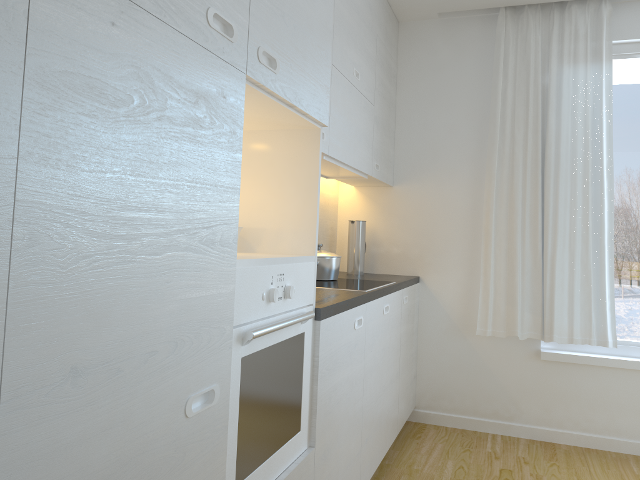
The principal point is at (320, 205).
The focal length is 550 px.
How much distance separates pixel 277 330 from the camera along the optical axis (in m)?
1.53

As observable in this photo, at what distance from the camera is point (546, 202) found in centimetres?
337

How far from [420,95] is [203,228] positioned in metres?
2.92

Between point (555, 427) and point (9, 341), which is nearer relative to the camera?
point (9, 341)

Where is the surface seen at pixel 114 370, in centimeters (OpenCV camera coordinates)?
(-33, 26, 88)

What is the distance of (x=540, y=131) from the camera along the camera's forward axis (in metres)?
3.44

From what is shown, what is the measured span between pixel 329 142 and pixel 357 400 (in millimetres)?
1109

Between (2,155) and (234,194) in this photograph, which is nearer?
(2,155)

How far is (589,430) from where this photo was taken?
3298mm

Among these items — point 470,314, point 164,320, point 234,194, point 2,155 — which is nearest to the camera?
point 2,155

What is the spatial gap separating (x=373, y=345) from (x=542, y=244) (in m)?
1.49

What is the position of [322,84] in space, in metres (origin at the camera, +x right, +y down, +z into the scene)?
(0.01, -0.39, 1.78)

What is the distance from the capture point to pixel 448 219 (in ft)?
12.0

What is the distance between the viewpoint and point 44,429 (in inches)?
29.4

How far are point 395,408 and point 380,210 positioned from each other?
4.38 ft

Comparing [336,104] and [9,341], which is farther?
[336,104]

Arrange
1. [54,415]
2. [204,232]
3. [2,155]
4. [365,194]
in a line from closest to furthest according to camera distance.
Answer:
1. [2,155]
2. [54,415]
3. [204,232]
4. [365,194]

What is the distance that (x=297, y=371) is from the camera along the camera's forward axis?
5.52 feet

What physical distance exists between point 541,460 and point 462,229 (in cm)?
141

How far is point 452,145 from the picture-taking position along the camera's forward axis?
3.68 metres

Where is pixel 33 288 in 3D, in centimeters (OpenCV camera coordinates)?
(-38, 11, 73)

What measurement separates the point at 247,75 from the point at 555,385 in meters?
2.98

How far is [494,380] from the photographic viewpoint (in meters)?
3.49
